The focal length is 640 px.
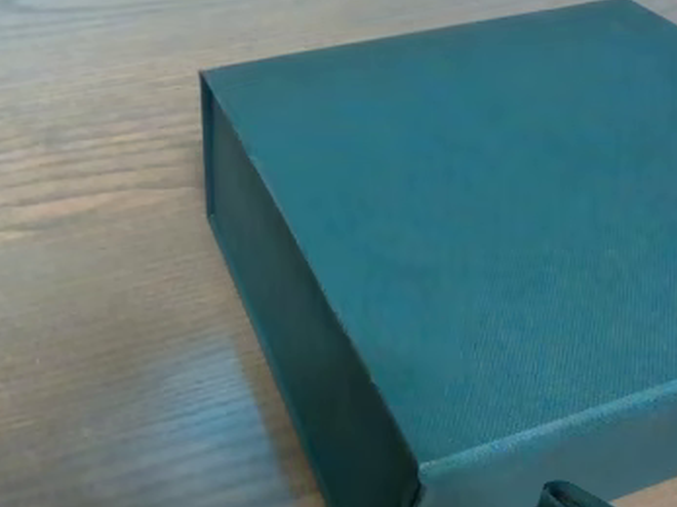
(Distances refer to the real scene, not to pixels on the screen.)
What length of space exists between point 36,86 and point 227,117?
21.3 cm

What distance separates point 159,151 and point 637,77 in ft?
0.730

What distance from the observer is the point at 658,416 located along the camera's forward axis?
0.170m

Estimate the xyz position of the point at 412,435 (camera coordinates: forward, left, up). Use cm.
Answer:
(14.6, -1.6, -4.1)

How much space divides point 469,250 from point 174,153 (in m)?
0.204

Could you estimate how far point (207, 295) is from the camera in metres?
0.275

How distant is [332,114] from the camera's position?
0.754 feet

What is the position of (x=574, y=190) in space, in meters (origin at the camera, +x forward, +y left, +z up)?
(0.211, -0.071, 0.019)

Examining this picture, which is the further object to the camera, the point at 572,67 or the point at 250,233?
the point at 572,67

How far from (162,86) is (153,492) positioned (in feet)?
0.843

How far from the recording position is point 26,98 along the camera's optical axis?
1.184ft

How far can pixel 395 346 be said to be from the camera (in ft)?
0.534

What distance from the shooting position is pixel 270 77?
9.63 inches

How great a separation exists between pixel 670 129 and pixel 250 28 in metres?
0.289

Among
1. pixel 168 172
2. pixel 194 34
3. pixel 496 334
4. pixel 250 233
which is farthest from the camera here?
pixel 194 34

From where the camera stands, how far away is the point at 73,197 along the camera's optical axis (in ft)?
1.007

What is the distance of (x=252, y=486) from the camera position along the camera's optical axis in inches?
8.56

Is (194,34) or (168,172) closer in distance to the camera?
(168,172)

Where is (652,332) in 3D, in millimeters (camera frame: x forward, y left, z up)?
(174, -78, -20)

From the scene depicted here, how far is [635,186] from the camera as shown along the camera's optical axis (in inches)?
8.48

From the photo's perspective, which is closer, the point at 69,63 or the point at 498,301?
the point at 498,301

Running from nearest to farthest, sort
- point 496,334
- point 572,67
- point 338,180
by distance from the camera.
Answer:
point 496,334 → point 338,180 → point 572,67

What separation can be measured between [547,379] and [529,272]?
0.114 ft
